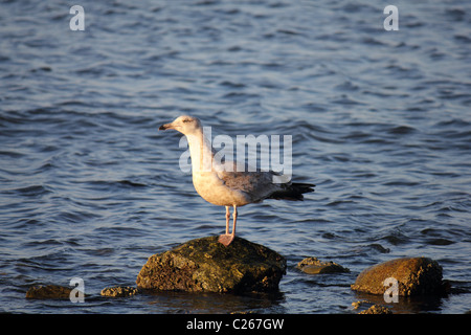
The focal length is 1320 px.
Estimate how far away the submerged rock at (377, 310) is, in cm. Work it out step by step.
Endpoints: (358, 313), (392, 312)
Actual size ≈ 36.5 cm
Size in the image = √((392 - 358)² + (313 - 312)²) = 34 px
Distance from the camera = focal length · actual size / size in the image = 1320 · 36.5 / 34 = 1417.1 cm
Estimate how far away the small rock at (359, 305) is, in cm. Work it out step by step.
Endpoints: (351, 307), (368, 301)
Actual size ≈ 19.6 cm
Size in the image = √((368 - 351)² + (307 - 301)²) = 18 px
Distance from the camera = focal length · actual size / size in the image = 1320 · 19.6 / 18 = 1437.3 cm
